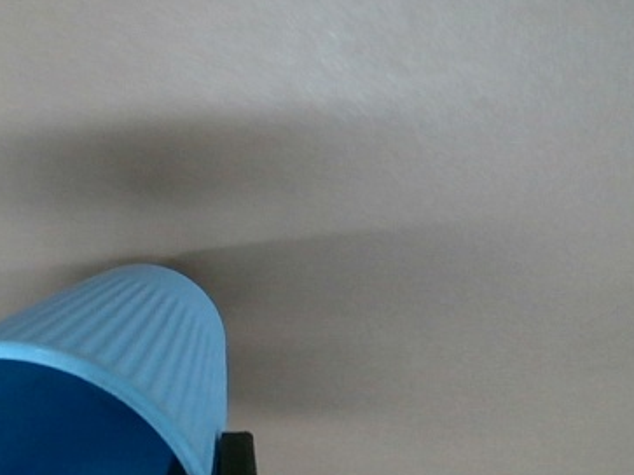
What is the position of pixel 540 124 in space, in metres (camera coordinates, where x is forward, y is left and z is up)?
(0.251, -0.081, 0.041)

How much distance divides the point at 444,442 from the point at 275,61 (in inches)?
6.34

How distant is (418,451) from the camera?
273mm

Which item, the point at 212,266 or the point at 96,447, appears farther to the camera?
the point at 212,266

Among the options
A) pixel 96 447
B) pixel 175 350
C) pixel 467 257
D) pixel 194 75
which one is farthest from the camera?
pixel 467 257

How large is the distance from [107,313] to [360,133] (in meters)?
0.123

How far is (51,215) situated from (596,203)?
0.663 feet

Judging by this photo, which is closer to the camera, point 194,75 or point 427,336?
point 194,75

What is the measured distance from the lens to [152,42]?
234 mm

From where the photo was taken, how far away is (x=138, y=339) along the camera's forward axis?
0.485 ft

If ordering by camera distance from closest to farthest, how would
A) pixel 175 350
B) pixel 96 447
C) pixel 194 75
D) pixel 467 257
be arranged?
1. pixel 175 350
2. pixel 96 447
3. pixel 194 75
4. pixel 467 257

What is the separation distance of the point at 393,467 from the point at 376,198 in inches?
4.27

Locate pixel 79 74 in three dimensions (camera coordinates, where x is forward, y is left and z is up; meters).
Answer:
(0.234, 0.085, 0.058)

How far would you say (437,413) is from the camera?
270 millimetres

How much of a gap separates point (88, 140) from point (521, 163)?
158mm

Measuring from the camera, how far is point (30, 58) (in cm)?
23.2

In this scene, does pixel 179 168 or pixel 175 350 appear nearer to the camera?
pixel 175 350

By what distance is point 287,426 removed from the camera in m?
0.267

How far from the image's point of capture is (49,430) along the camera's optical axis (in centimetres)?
20.7

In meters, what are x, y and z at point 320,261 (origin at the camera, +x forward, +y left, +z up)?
(0.255, -0.001, -0.009)

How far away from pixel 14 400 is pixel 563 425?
8.05 inches

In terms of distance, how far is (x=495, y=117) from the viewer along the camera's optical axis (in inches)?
9.81

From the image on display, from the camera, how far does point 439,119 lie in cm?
24.8
